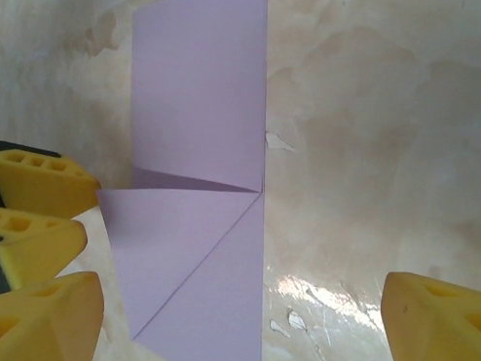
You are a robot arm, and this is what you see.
(1) How deep is the paper near 202,76 relative to the fingertips, in the gripper's pointing direction? Use a full sentence.
Solution: Along the gripper's pointing direction, the paper near 202,76 lies ahead of the fingertips by 11.7 centimeters.
(2) For the tool to point directly at the paper near 202,76, does it move up or down in the camera picture? Use a full sentence.
Solution: Aiming the end effector at the paper near 202,76 requires, in the camera image, a move up.
(3) By how much, and which way, is the paper near 202,76 off to the side of the gripper? Use a full sentence.
Solution: In the left-right direction, the paper near 202,76 is displaced from the claw by 1.9 centimeters left.
